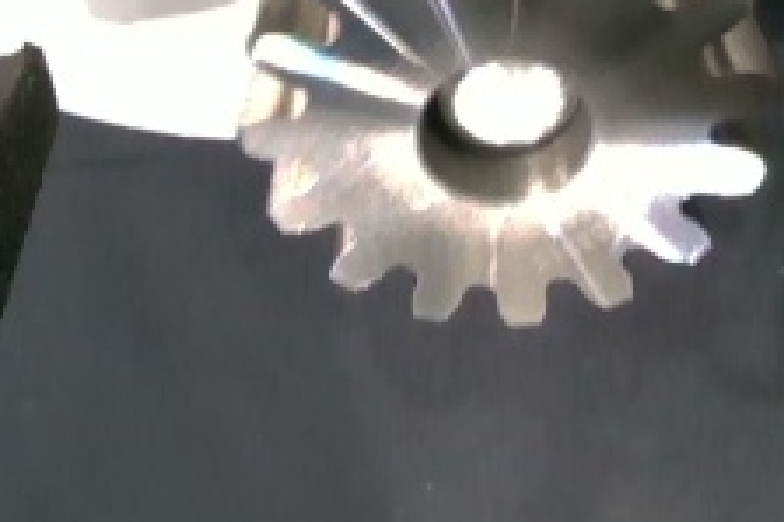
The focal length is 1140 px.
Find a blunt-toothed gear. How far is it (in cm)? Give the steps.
Location: (512, 75)
Edges: (260, 22), (768, 73)
Apparent size = sqrt((768 - 260)**2 + (73 - 22)**2) = 511 px
Physical size ~ 4.6 cm
Distance from the camera = focal length * physical size / apparent size = 1140 * 4.6 / 511 = 10.3 cm
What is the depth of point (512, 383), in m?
0.184
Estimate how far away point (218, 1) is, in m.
0.135
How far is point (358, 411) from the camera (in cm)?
18.8
